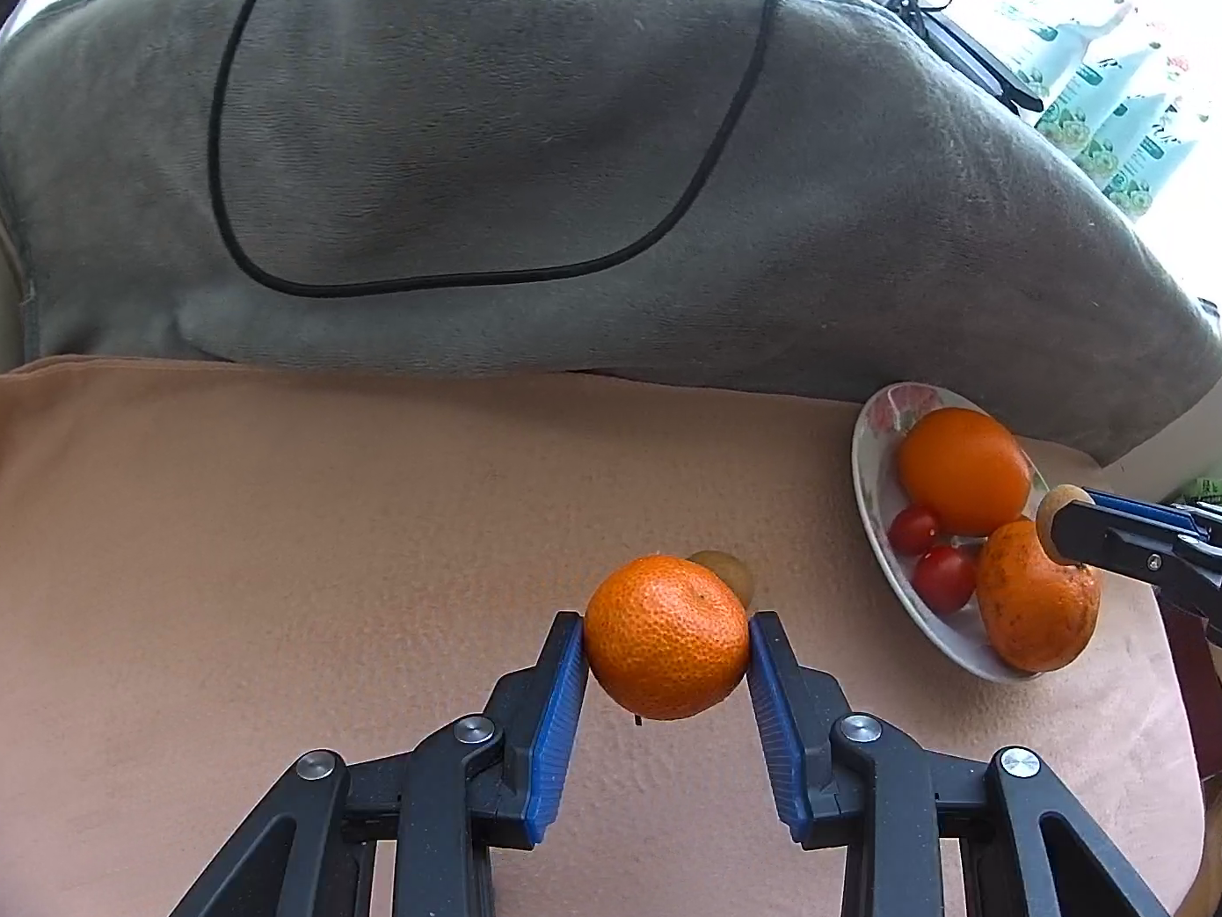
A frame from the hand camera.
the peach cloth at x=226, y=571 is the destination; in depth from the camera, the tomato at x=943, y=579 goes closer
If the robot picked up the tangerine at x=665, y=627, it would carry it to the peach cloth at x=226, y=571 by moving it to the left in the frame.
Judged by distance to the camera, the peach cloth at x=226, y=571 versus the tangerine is farther.
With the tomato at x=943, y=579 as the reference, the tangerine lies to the left in the picture.
